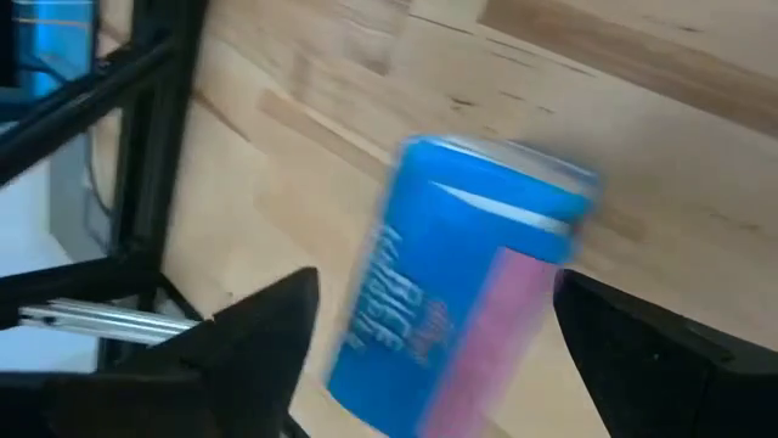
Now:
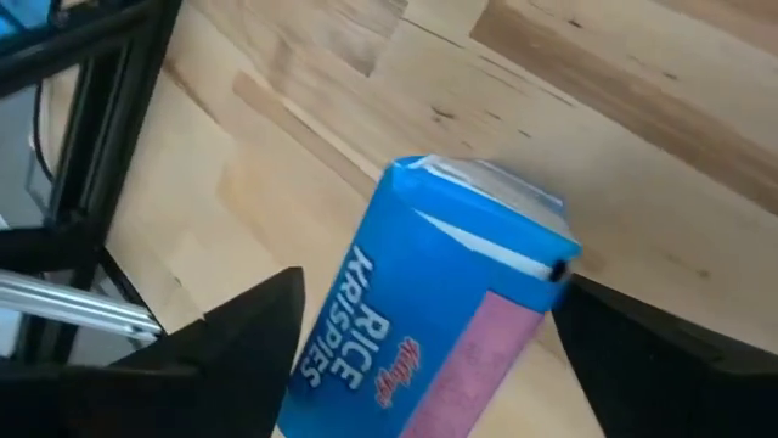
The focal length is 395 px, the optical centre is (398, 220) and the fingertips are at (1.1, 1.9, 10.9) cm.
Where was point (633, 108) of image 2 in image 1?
[653, 68]
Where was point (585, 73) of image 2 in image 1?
[597, 40]
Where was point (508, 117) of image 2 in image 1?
[527, 96]
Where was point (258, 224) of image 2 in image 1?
[296, 231]
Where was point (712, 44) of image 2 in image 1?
out of view
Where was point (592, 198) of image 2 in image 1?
[621, 164]
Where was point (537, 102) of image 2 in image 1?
[554, 77]
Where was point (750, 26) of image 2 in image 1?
out of view
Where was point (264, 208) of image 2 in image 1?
[300, 215]
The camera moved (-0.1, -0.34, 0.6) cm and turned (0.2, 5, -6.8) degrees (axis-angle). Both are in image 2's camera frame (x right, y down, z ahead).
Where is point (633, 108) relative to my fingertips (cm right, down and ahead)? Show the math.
Match in image 1: (653, 68)
Lens distortion: small, but the parallax is too slight for a reliable depth
Estimated depth ≈ 15.9 cm
Right of the camera = (x - centre x) * depth / focal length = (633 - 398) * 15.9 / 395 = 9.5 cm
Down from the camera = (y - centre y) * depth / focal length = (108 - 220) * 15.9 / 395 = -4.5 cm
Offset = (right, down, depth) - fingertips = (9.5, -4.5, 15.9) - (1.1, 1.9, 10.9) = (8.4, -6.4, 5.0) cm
Between the fingers? no
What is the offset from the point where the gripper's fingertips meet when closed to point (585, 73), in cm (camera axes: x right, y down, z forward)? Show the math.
Match in image 1: (597, 40)
Lens distortion: small, but the parallax is too slight for a reliable depth
Estimated depth ≈ 16.7 cm
Right of the camera = (x - centre x) * depth / focal length = (585 - 398) * 16.7 / 395 = 7.9 cm
Down from the camera = (y - centre y) * depth / focal length = (73 - 220) * 16.7 / 395 = -6.2 cm
Offset = (right, down, depth) - fingertips = (7.9, -6.2, 16.7) - (1.1, 1.9, 10.9) = (6.8, -8.1, 5.8) cm
Between the fingers? no
